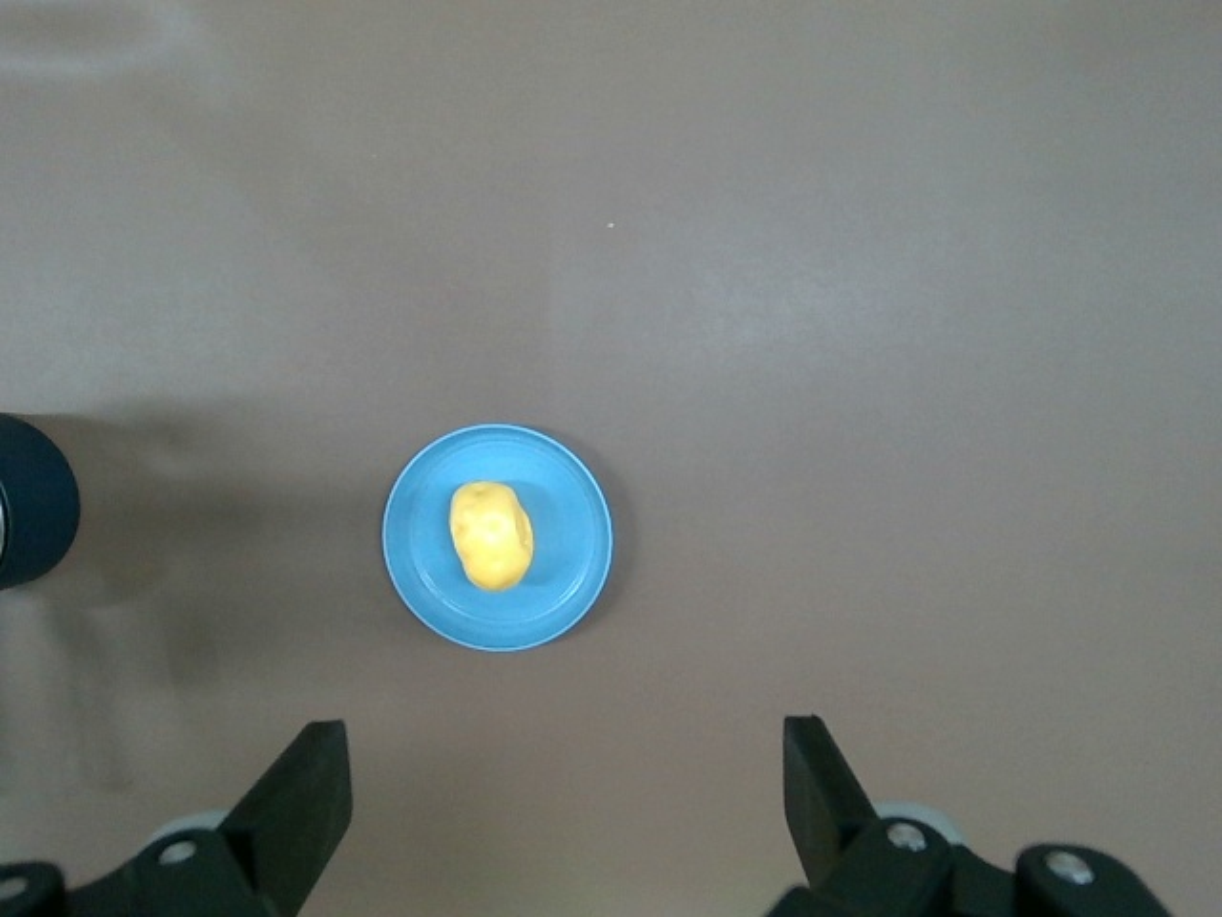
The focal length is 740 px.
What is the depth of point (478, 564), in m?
0.605
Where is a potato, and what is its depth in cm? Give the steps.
Location: (491, 537)
Edges: (474, 482), (510, 588)
Apparent size = √((510 - 474)² + (588 - 482)²) = 112 px
Physical size ≈ 9.2 cm
Depth = focal length · physical size / apparent size = 740 · 9.2 / 112 = 60.8 cm
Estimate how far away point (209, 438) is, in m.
0.654
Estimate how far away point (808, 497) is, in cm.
63.8
